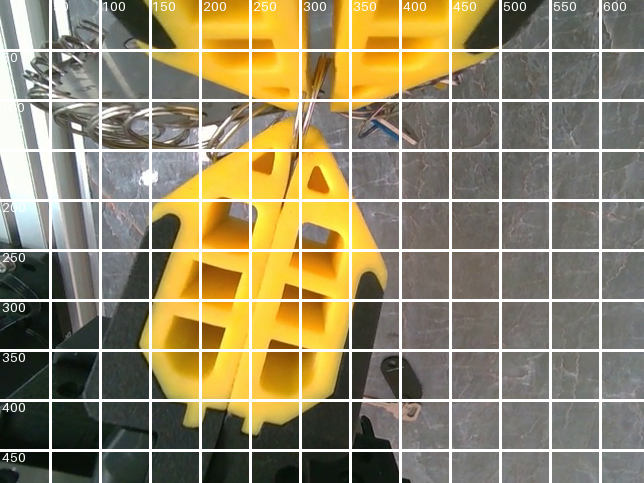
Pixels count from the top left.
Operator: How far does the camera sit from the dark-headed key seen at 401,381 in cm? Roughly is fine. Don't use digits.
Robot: thirty-one centimetres
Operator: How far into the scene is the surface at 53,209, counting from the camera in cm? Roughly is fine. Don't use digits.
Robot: twenty-eight centimetres
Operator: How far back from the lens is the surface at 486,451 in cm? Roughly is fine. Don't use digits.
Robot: thirty-four centimetres
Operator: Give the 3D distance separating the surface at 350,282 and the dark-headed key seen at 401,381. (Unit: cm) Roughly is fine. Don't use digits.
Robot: twenty-five centimetres
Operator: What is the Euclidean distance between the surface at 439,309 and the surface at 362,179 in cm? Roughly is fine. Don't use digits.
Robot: eleven centimetres
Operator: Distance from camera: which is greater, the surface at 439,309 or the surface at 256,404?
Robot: the surface at 439,309
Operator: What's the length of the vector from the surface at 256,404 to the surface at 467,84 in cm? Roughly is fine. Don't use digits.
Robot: nineteen centimetres
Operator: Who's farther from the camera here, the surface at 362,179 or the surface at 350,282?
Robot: the surface at 362,179
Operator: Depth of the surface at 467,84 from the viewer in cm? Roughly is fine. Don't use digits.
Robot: twenty centimetres
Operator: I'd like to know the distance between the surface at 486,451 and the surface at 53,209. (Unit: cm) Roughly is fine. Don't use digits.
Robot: thirty-nine centimetres
